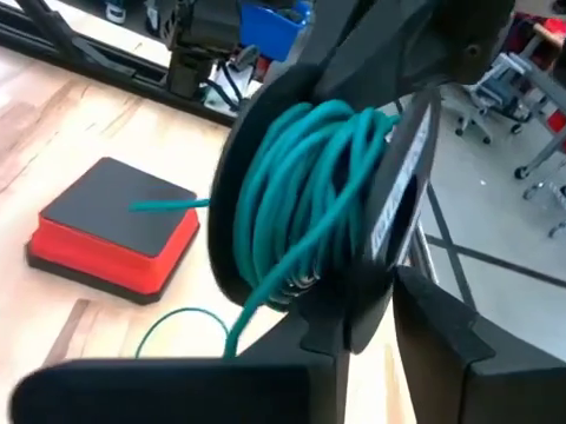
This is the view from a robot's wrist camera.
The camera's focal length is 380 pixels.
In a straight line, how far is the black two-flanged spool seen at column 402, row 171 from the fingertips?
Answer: 3.7cm
